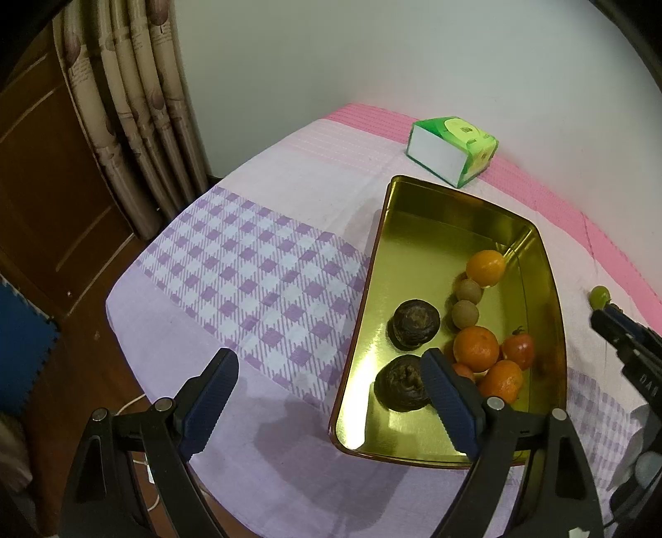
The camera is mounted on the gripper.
point (430, 76) depth (from camera) = 348mm
farther item, point (138, 254) vs point (445, 230) = point (138, 254)
lens-to-point (288, 440) distance = 150mm
range to point (535, 356) = 172mm
